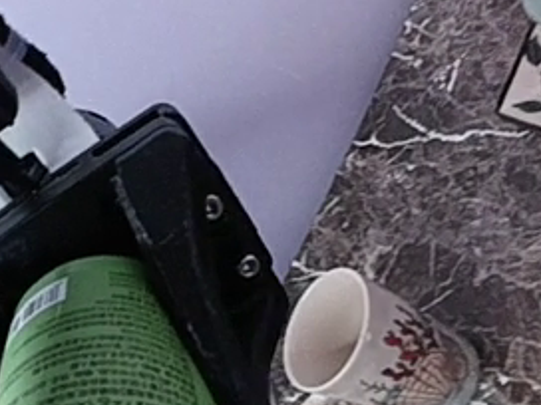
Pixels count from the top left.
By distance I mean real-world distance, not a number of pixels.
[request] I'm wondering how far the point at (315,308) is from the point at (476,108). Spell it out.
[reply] Twenty-eight centimetres.
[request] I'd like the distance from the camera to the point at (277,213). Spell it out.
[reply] Eighty-five centimetres.
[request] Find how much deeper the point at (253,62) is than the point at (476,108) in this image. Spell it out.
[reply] Fifteen centimetres.
